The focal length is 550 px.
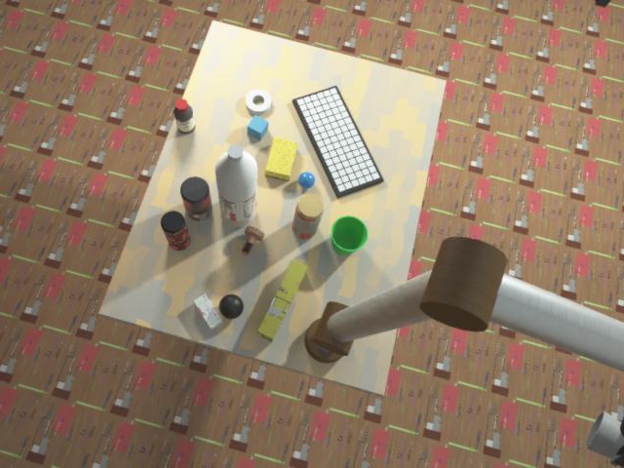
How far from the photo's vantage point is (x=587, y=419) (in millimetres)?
1934

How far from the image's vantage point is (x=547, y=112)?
2341mm

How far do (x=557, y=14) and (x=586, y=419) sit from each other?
173.2cm

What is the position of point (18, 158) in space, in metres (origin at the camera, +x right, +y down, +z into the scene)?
(-1.125, -0.289, 2.017)

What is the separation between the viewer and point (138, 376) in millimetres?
1807

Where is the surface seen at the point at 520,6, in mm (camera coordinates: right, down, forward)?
(930, -1022, 2519)

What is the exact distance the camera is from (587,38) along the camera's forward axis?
249.6 cm

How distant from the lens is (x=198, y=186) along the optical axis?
1.222 meters

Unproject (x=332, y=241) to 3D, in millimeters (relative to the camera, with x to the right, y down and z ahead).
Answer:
(47, 17, 1270)

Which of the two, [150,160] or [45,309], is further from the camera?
[150,160]

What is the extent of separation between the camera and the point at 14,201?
1.960 metres

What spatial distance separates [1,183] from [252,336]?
1332mm

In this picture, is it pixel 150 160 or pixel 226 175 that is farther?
pixel 150 160

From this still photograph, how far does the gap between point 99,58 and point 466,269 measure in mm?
2053

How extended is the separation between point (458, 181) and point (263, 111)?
1.039 meters

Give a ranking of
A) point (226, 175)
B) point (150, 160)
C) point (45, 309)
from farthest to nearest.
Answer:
point (150, 160) → point (45, 309) → point (226, 175)

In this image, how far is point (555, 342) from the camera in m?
0.677

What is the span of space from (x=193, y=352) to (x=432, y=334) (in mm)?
843

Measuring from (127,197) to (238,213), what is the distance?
94.0 centimetres

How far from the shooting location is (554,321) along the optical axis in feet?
2.147

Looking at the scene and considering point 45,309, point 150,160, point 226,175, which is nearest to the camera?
point 226,175

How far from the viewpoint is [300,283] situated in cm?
128.2
